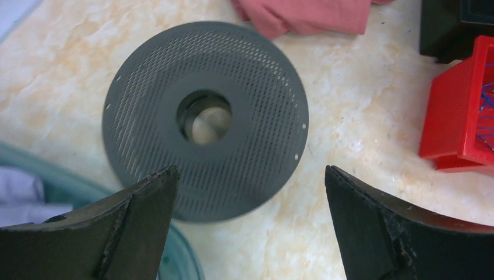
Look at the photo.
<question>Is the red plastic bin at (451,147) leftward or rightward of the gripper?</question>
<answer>right</answer>
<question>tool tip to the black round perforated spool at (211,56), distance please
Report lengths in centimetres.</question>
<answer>14.9</answer>
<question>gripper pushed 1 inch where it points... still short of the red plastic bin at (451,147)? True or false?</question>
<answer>True.</answer>
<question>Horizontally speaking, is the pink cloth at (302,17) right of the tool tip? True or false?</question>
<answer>True.</answer>
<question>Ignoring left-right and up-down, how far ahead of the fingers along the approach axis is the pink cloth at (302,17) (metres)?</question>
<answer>0.211</answer>
